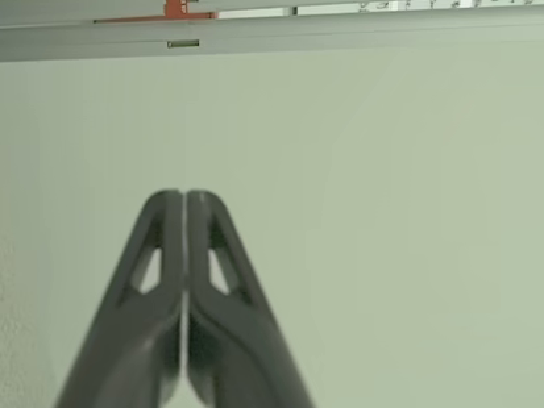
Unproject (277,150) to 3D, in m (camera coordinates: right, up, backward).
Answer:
(0.005, 0.064, -0.771)

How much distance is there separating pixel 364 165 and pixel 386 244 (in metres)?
0.12

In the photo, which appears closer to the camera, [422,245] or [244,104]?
[244,104]

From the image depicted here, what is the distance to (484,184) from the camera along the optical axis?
2.676 ft

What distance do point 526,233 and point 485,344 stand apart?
0.636ft

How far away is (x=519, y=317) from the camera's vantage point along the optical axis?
946 mm

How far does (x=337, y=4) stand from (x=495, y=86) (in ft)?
0.66

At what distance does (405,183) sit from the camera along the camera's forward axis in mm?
808

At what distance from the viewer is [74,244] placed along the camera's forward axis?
825 millimetres

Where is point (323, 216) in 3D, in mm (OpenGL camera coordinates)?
(62, -15, -827)

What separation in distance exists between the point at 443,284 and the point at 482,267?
0.05m

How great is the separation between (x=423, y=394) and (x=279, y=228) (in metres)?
0.38

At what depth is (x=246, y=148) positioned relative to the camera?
76.6 cm

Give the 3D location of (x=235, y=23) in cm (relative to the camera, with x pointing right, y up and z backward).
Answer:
(-3.9, 19.4, -68.3)

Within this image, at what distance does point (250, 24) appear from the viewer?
685 mm

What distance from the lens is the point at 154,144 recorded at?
0.76 meters

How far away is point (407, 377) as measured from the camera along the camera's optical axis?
3.272 ft

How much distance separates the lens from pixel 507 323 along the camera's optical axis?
0.95 metres

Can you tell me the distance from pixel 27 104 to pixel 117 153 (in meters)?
0.12

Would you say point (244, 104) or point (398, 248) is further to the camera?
point (398, 248)
